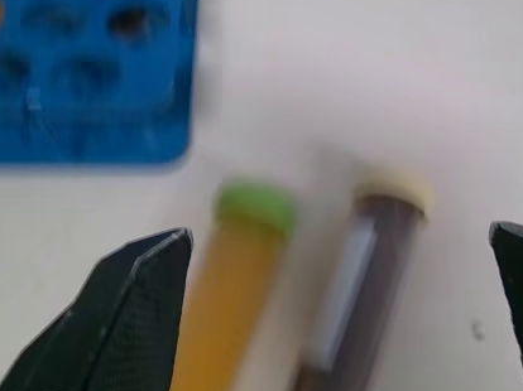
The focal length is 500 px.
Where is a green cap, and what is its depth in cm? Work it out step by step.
Location: (265, 203)
Edges: (219, 194), (295, 216)
Size in the image = sqrt((295 - 219)^2 + (216 - 194)^2) = 79 px
Real size: about 3.2 cm
Distance from the camera = focal length * real size / size in the image = 500 * 3.2 / 79 = 20.3 cm
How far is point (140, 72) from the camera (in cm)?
20.3
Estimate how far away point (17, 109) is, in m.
0.190
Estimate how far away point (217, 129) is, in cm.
24.1
